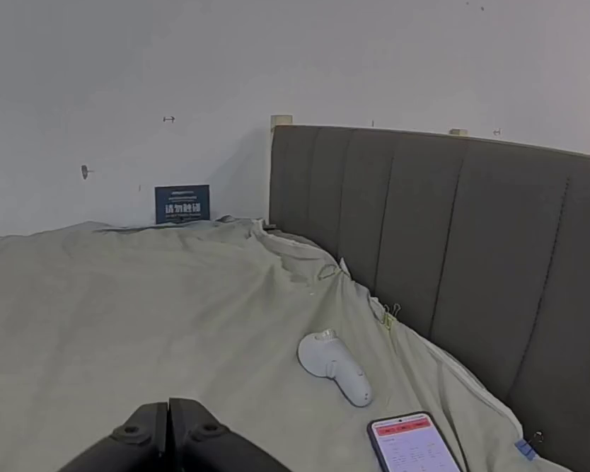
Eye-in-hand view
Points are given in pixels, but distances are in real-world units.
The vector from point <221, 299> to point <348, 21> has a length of 44.1 in.
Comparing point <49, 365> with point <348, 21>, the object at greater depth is point <348, 21>.
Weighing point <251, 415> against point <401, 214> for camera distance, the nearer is point <251, 415>.
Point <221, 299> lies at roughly 26.5 in from the camera.
